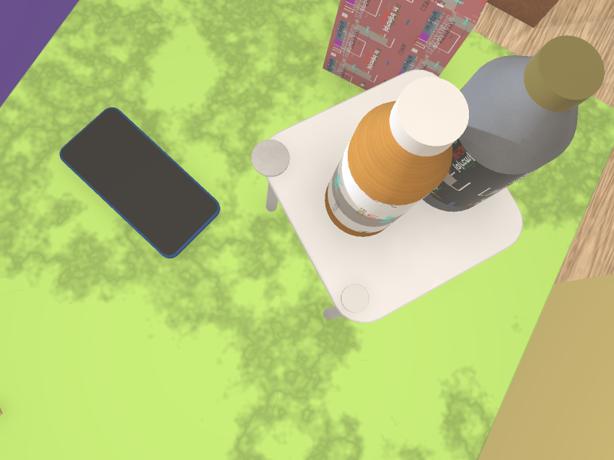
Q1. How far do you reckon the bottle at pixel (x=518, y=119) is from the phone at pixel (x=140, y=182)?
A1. The estimated distance from the phone at pixel (x=140, y=182) to the bottle at pixel (x=518, y=119) is 13.9 inches.

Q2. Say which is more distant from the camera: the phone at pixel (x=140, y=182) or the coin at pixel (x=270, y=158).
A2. Of the phone at pixel (x=140, y=182) and the coin at pixel (x=270, y=158), the one with the larger depth is the phone.

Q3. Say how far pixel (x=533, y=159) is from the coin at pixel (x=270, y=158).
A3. distance from pixel (x=533, y=159) to the coin at pixel (x=270, y=158) is roughly 6.6 inches

